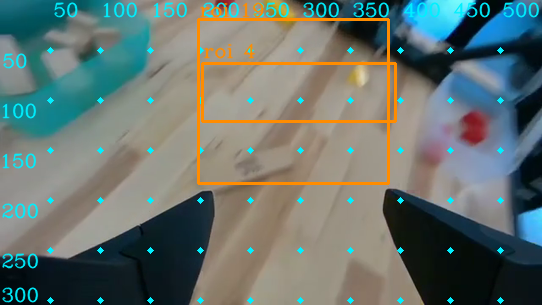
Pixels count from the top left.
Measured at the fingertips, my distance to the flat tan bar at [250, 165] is 23 centimetres.
